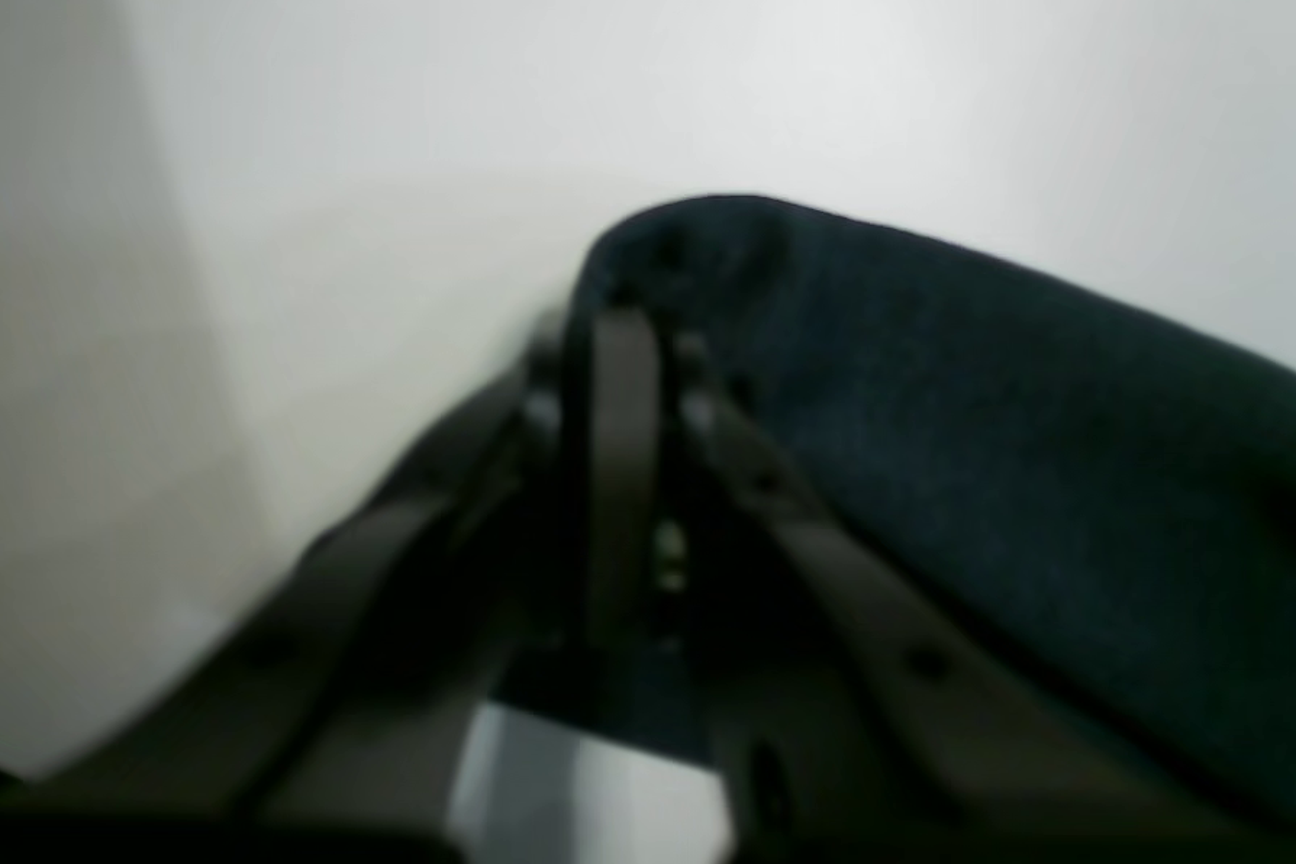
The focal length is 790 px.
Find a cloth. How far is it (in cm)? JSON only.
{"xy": [1195, 534], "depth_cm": 12.2}
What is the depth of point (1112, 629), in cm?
12.4
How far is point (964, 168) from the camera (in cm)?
12.3
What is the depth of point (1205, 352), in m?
0.12
